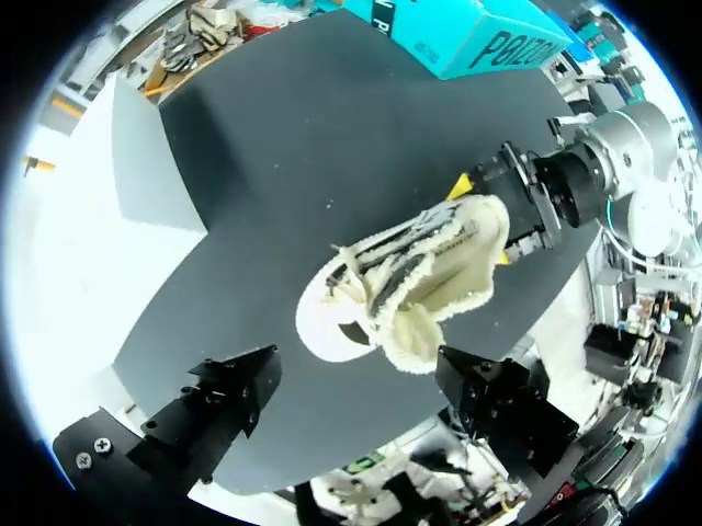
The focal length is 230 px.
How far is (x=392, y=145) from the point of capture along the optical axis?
256mm

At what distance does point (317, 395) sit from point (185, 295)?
21.0cm

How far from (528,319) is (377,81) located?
435 mm

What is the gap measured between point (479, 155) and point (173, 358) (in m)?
0.526

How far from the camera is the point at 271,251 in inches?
9.66

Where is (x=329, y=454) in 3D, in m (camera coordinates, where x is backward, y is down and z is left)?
(-0.270, 0.285, 0.042)

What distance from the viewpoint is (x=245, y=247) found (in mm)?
241

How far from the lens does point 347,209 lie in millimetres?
254

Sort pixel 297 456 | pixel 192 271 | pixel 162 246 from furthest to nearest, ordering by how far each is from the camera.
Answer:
pixel 297 456 > pixel 192 271 > pixel 162 246

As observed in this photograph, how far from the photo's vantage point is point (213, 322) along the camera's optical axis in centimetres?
23.9

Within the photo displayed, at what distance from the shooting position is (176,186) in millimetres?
209

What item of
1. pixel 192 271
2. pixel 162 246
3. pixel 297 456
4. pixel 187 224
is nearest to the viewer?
pixel 162 246

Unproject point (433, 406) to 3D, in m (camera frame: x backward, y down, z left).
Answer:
(-0.286, 0.203, -0.113)

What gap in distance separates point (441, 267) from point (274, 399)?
0.263 metres

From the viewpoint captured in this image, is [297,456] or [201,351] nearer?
[201,351]

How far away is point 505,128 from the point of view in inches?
10.90

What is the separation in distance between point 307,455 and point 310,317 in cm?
24.4

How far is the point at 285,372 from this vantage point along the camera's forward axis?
255mm

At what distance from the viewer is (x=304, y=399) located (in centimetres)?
26.0

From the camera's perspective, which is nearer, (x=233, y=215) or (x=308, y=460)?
(x=233, y=215)

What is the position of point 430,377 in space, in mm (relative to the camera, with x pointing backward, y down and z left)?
(-281, 148, -100)

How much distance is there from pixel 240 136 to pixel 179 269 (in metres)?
0.184

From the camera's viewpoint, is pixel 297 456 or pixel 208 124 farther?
pixel 297 456
